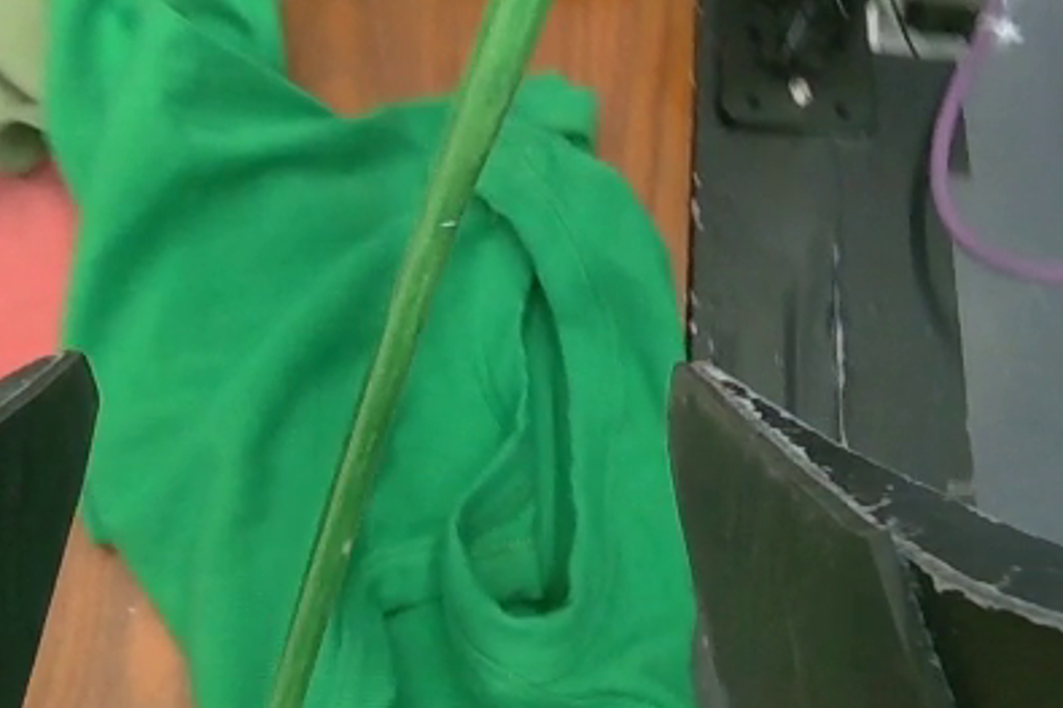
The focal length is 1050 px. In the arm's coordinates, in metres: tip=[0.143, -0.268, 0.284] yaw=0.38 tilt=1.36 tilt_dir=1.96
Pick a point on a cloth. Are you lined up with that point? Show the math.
Cloth: at (504, 677)
Spot straight below the gripper: (441, 643)
Error right in the picture ≈ 0.021 m
Error up in the picture ≈ -0.014 m
Picture right, in the arm's axes = (cos(yaw), sin(yaw)) = (cos(0.38), sin(0.38)) = (0.929, 0.371)
Picture up, in the arm's axes = (-sin(yaw), cos(yaw)) = (-0.371, 0.929)
Move = error right * picture right + error up * picture up = 0.021 * (0.929, 0.371) + (-0.014) * (-0.371, 0.929) = (0.025, -0.005) m
Target = tip + move = (0.143, -0.268) + (0.025, -0.005) = (0.168, -0.273) m
Length of the move = sqrt(0.025^2 + (-0.005)^2) = 0.025 m
Lined up (within 0.02 m)? 0.025 >= 0.02, so no
